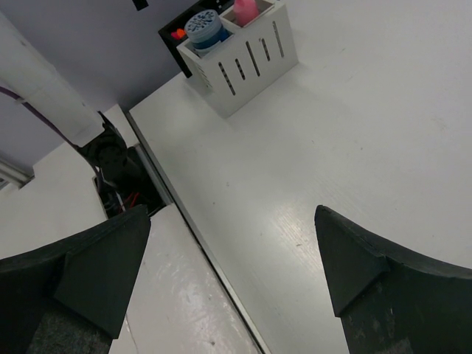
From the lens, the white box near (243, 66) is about 53.3 centimetres away.
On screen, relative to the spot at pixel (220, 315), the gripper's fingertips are higher.
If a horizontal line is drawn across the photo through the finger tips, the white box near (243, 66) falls above it.
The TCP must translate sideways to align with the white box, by 0.5 centimetres right.
